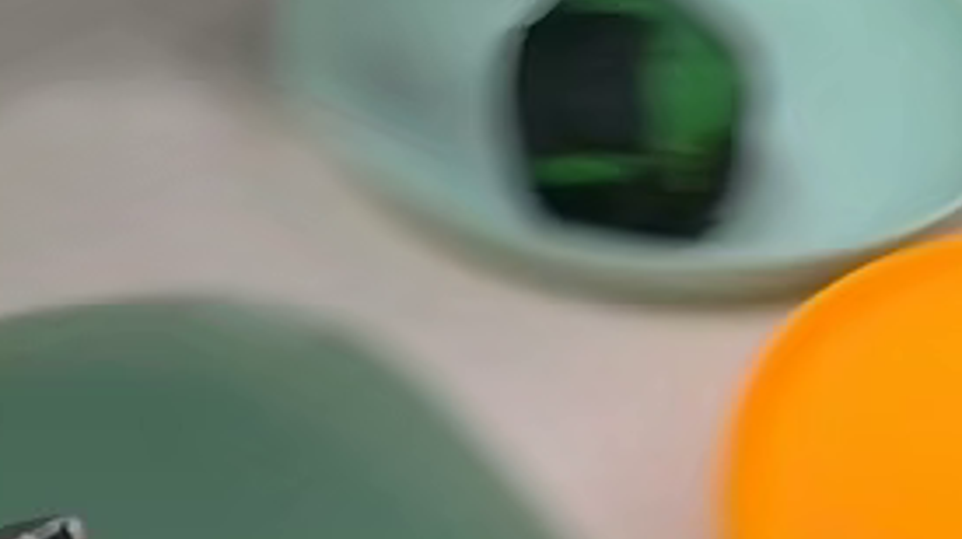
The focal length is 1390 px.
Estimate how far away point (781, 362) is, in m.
0.297
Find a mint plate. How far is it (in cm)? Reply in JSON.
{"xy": [872, 54], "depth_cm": 39.1}
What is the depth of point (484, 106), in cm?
37.0
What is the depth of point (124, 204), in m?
0.333
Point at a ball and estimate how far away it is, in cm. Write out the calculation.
Pixel: (624, 96)
Edges: (512, 89), (742, 117)
Apparent size = sqrt((742 - 512)^2 + (117 - 89)^2) = 232 px
Real size: about 5.4 cm
Distance = focal length * real size / apparent size = 1390 * 5.4 / 232 = 32.4 cm
